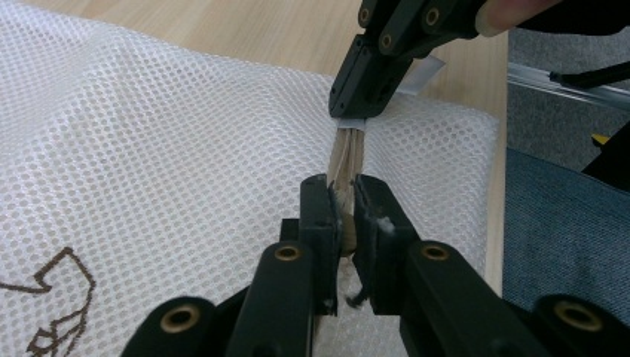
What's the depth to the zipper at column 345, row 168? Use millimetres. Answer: 149 mm
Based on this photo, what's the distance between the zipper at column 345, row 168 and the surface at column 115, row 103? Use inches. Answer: 4.8 in
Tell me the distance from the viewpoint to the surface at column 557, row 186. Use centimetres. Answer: 20.2 cm
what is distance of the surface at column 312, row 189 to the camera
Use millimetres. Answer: 98 mm
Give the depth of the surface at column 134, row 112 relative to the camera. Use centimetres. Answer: 16.6 cm
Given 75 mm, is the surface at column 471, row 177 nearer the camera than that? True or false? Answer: false
